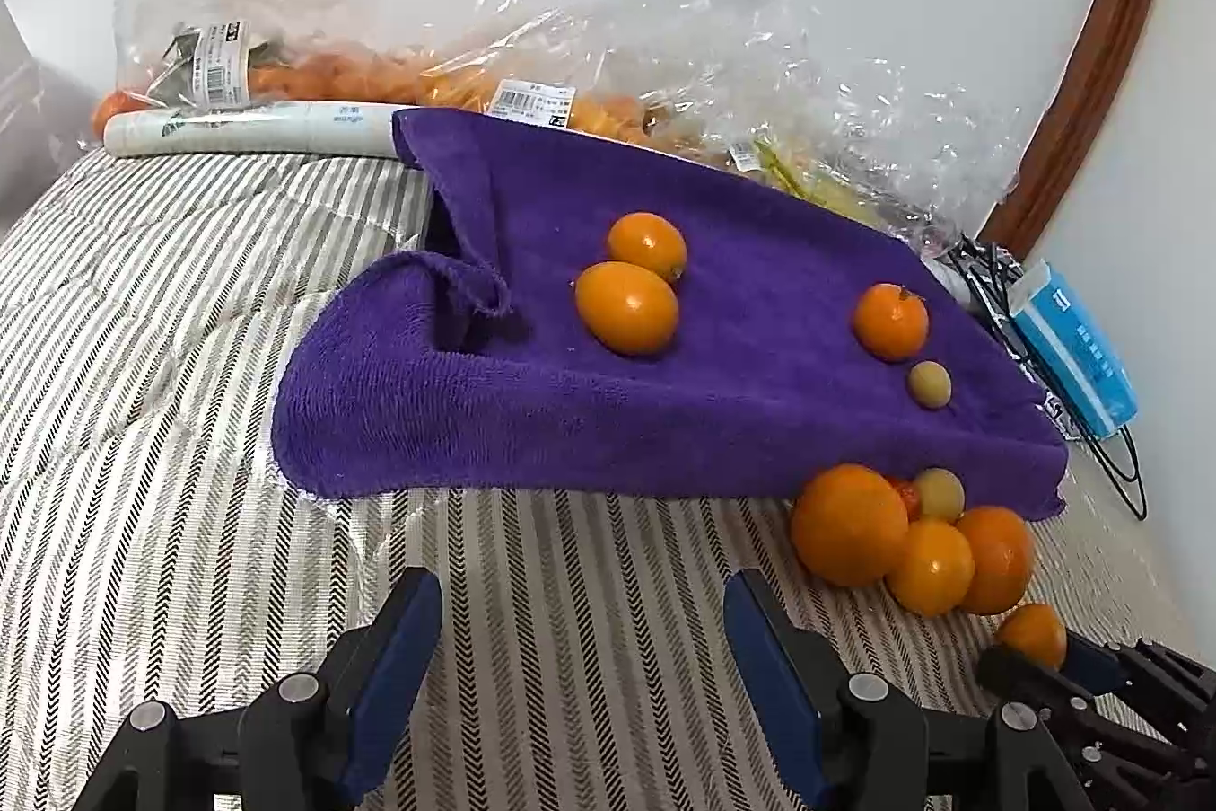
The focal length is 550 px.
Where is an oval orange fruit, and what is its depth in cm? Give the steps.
Pixel: (625, 305)
Opposite edges: (575, 291), (676, 325)
Apparent span = √((676 - 575)² + (325 - 291)²) = 107 px
True span ≈ 3.9 cm
Distance from the camera = focal length × true span / apparent span = 550 × 3.9 / 107 = 20.0 cm
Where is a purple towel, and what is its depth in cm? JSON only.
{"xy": [455, 366], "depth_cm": 13.1}
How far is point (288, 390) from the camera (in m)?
0.131
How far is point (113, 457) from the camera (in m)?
0.123
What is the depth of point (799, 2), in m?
0.345
